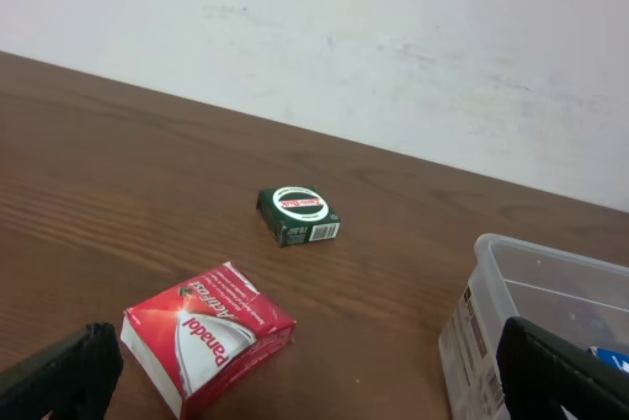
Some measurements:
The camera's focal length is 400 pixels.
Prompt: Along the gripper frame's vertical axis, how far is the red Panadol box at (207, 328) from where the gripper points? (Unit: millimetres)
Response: Down: 104 mm.

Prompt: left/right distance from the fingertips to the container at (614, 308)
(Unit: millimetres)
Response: Right: 236 mm.

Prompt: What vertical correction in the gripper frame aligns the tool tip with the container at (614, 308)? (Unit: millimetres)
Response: Down: 131 mm.

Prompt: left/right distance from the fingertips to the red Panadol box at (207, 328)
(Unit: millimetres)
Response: Left: 55 mm.

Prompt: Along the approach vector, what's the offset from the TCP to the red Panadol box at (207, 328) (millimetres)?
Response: Approx. 111 mm.

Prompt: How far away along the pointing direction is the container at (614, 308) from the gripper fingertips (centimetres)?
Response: Approx. 15.9 cm.

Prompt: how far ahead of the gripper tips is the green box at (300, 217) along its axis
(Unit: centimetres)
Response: Approx. 25.9 cm.

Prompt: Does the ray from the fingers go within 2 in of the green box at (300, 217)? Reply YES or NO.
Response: NO.

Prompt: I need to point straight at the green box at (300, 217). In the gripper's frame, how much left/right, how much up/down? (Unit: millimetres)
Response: Right: 2 mm, then down: 108 mm.

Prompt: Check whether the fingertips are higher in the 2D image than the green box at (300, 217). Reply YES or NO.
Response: NO.

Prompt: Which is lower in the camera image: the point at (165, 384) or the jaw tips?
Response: The point at (165, 384).

